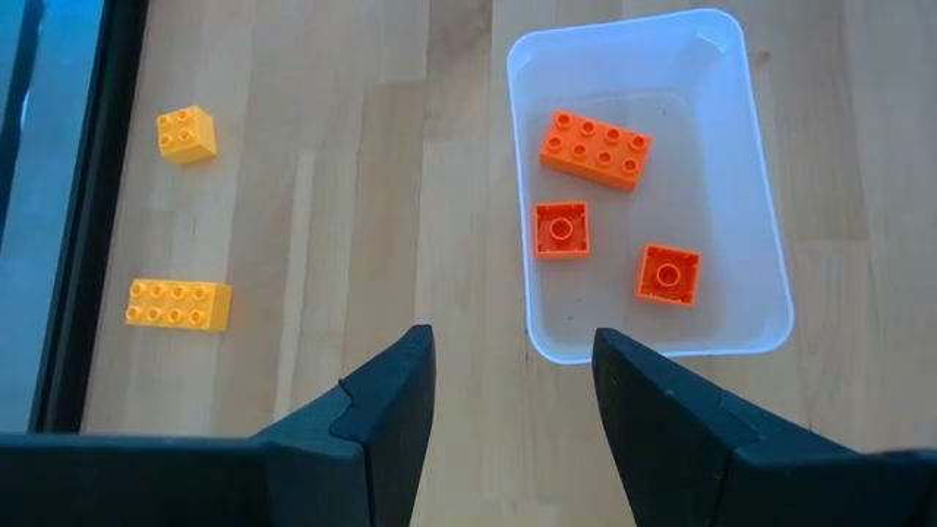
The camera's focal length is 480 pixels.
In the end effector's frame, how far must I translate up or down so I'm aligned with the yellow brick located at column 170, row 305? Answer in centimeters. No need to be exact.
8 down
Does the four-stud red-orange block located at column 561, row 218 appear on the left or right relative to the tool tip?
right
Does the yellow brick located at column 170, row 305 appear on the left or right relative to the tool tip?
left
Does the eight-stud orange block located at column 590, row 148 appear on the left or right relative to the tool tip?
right
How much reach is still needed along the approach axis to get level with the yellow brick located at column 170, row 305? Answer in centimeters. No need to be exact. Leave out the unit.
20
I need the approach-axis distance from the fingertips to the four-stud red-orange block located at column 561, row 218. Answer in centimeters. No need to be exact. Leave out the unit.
19
